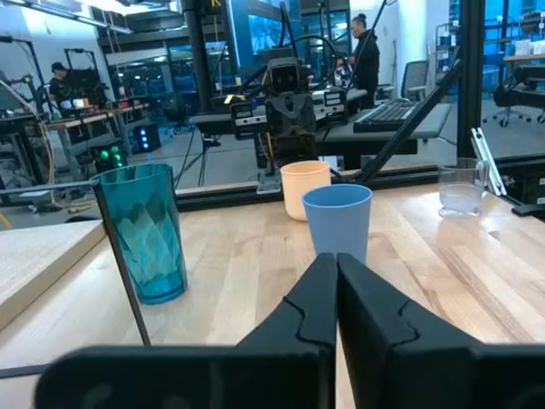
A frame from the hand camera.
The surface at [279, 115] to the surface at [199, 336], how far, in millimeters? approximately 328 mm
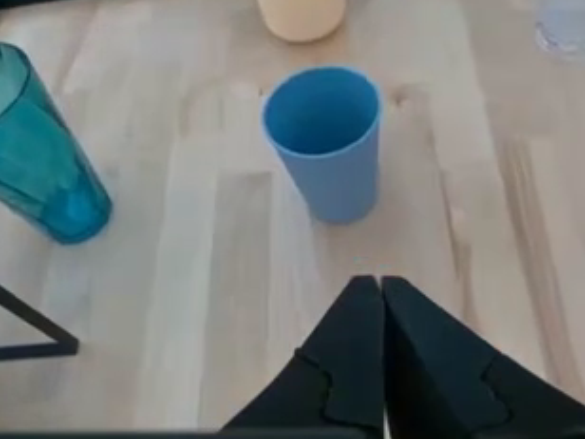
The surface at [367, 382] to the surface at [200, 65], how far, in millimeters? approximately 587 mm
